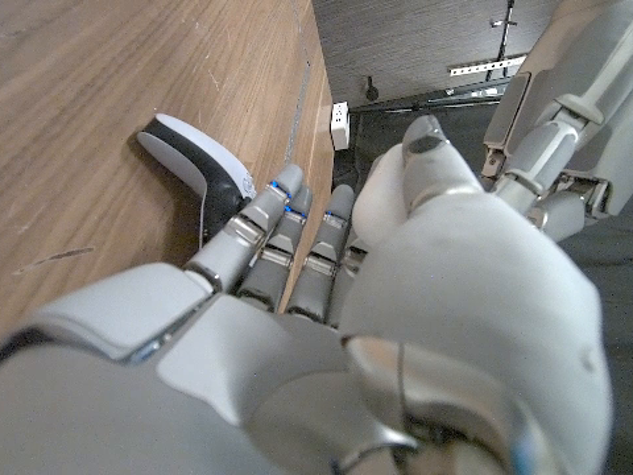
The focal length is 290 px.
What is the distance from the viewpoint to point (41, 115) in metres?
0.152

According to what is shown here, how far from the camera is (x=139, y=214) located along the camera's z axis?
0.662 ft

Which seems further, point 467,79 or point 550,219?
point 467,79

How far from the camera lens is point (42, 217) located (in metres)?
0.148

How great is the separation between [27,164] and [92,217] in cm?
3.6

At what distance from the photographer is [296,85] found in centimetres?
59.2

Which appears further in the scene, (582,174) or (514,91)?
(514,91)

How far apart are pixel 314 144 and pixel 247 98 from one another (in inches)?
12.83

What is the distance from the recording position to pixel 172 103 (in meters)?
0.243

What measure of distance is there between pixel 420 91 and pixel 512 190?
2.208 metres

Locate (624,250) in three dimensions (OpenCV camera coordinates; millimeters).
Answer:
(641, 25, 587)

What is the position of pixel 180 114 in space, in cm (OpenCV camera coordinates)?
(-11.4, -9.5, 25.2)

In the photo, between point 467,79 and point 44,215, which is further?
point 467,79

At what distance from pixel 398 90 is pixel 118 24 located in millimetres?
2151

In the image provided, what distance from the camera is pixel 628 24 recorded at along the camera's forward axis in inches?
5.33

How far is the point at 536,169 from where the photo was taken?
12.7cm

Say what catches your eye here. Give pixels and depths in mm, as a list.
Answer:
- controller [191, 149]: 210 mm

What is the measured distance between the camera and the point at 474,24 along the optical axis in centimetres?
171.5
